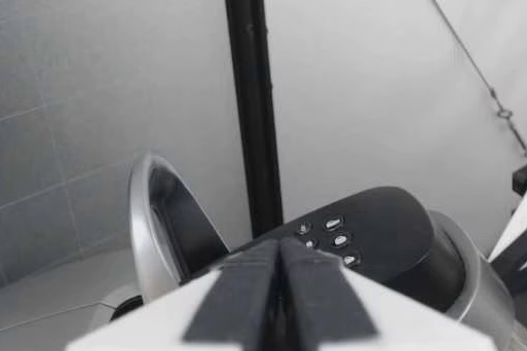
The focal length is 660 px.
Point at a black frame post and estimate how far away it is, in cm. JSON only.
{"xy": [246, 8], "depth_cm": 44.0}
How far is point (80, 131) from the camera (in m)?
0.40
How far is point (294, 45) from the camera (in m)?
0.49
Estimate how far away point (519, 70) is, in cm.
76.8
